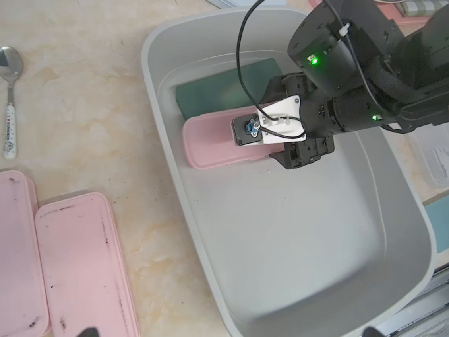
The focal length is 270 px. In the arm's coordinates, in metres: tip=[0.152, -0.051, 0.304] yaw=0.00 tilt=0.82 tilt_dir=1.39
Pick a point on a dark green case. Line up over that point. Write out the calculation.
Dark green case: at (216, 92)
Spot straight below the gripper: (183, 295)
Gap right in the picture ≈ 0.041 m
Gap up in the picture ≈ 0.289 m
Picture right, in the arm's axes = (cos(yaw), sin(yaw)) = (cos(0.00), sin(0.00)) = (1.000, 0.000)
Picture up, in the arm's axes = (-sin(yaw), cos(yaw)) = (0.000, 1.000)
Move = gap right × picture right + gap up × picture up = 0.041 × (1.000, 0.000) + 0.289 × (0.000, 1.000) = (0.041, 0.289) m
Goal = tip + move = (0.152, -0.051) + (0.041, 0.289) = (0.193, 0.238) m
Length of the move = √(0.041² + 0.289²) = 0.292 m
Lined up to begin with (within 0.02 m)? 0.292 ≥ 0.02, so no
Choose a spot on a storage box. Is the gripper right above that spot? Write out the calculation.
Storage box: at (285, 254)
Spot straight below the gripper: (183, 295)
Gap right in the picture ≈ 0.150 m
Gap up in the picture ≈ 0.052 m
Picture right, in the arm's axes = (cos(yaw), sin(yaw)) = (cos(0.00), sin(0.00)) = (1.000, 0.000)
Picture up, in the arm's axes = (-sin(yaw), cos(yaw)) = (0.000, 1.000)
Move = gap right × picture right + gap up × picture up = 0.150 × (1.000, 0.000) + 0.052 × (0.000, 1.000) = (0.150, 0.052) m
Goal = tip + move = (0.152, -0.051) + (0.150, 0.052) = (0.302, 0.001) m
Length of the move = √(0.150² + 0.052²) = 0.159 m
Lined up (within 0.02 m)? 0.159 ≥ 0.02, so no
